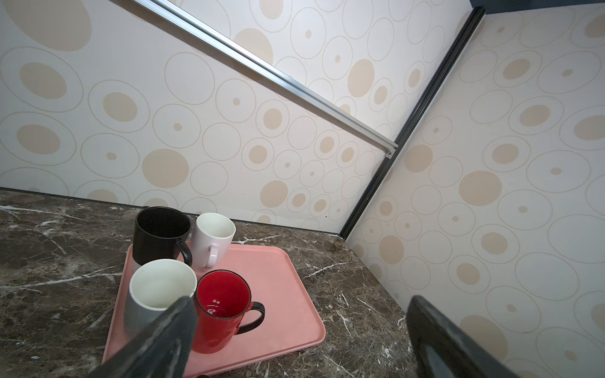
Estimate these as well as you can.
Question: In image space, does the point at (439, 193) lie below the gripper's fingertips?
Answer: No.

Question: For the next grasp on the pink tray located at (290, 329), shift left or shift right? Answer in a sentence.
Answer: In the photo, the pink tray located at (290, 329) is found to the left of the gripper.

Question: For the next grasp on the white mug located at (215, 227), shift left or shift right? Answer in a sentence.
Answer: In the photo, the white mug located at (215, 227) is found to the left of the gripper.

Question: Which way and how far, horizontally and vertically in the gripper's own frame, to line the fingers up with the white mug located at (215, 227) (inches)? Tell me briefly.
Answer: Move 7.4 in left and 7.8 in down.

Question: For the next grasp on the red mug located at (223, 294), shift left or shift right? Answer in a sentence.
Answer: In the photo, the red mug located at (223, 294) is found to the left of the gripper.

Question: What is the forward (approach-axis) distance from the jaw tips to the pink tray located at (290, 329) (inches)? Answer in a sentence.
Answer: Moving straight along its axis, the tool tip reaches the level of the pink tray located at (290, 329) after 8.1 in.

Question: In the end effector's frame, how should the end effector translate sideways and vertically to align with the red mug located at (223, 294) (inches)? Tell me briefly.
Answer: It's 5.4 in left and 9.7 in down.

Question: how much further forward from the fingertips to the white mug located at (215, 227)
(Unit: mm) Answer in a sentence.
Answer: Moving straight along its axis, the tool tip reaches the level of the white mug located at (215, 227) after 323 mm.

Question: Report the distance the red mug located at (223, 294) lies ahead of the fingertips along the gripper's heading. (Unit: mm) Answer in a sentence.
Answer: For the fingertips to be even with the red mug located at (223, 294), the arm must advance 199 mm.

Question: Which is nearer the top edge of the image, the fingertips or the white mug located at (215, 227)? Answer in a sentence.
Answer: The white mug located at (215, 227) is nearer the top of the image than the fingertips.

